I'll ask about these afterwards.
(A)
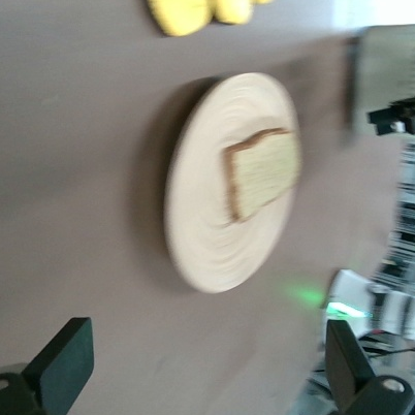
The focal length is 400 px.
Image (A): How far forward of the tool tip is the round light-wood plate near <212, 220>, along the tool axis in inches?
15.1
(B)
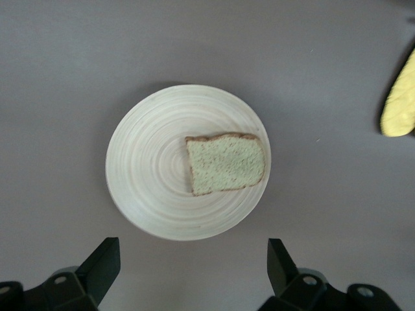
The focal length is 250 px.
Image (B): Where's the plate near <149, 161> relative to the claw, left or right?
left
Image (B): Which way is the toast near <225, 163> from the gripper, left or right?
right
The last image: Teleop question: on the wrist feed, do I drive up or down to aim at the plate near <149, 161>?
up
